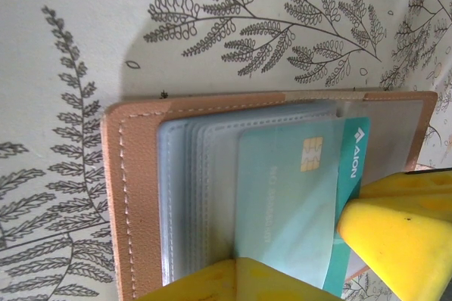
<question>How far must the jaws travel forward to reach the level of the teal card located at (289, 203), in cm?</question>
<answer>about 1.3 cm</answer>
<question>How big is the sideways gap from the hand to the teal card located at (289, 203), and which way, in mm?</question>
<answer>17 mm to the right</answer>
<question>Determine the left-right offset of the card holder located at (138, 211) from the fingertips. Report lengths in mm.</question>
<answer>25 mm to the left</answer>
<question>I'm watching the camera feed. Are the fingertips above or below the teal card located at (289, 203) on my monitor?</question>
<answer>below</answer>
